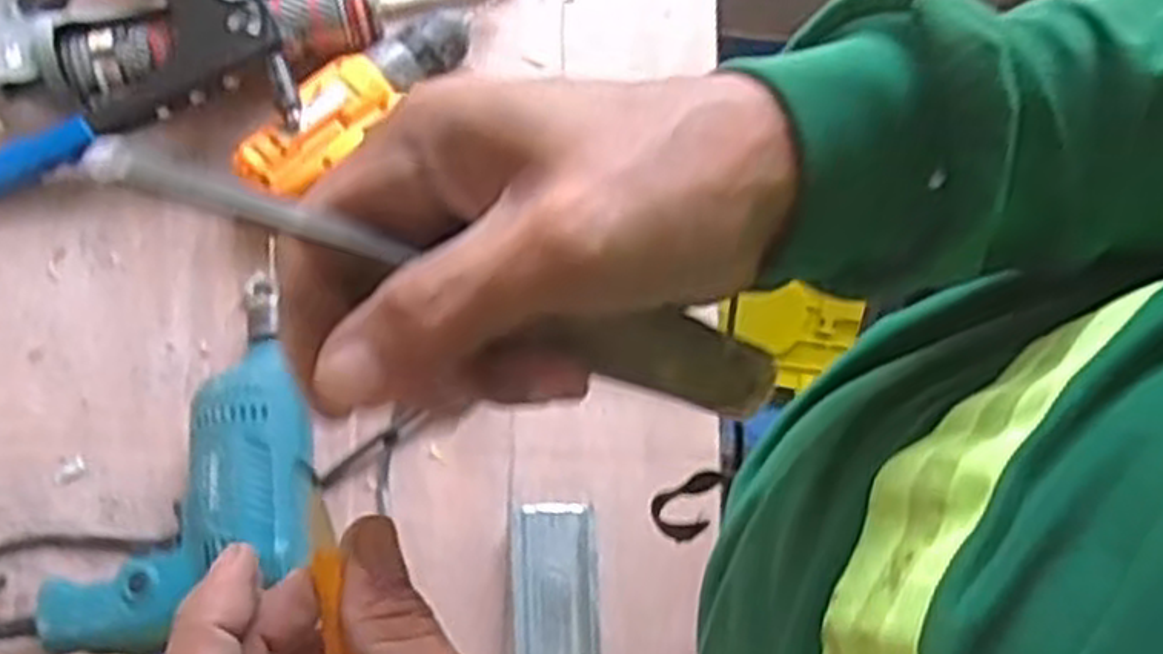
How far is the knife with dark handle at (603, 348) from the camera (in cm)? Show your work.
Edge pixels: (80, 159), (773, 387)
Real span ≈ 19.3 cm
Apparent span = √((773 - 80)² + (387 - 159)²) = 730 px
Focal length ≈ 1100 px
Distance = focal length × real span / apparent span = 1100 × 19.3 / 730 = 29.1 cm
